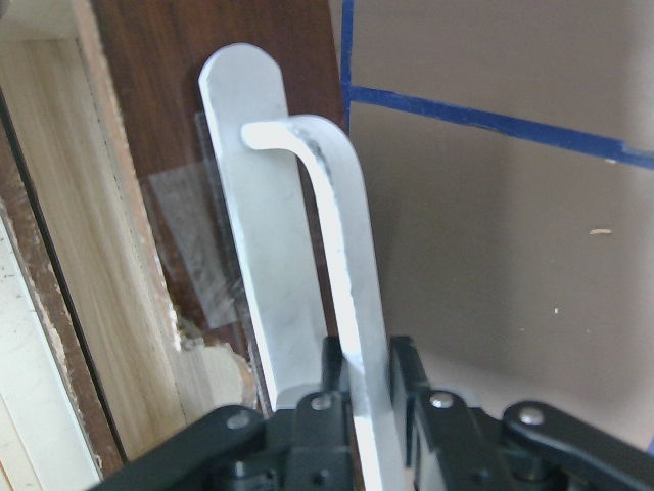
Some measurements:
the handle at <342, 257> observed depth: 0.125 m
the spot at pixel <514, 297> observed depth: 0.281 m
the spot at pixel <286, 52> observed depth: 0.147 m
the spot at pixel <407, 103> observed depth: 0.290 m
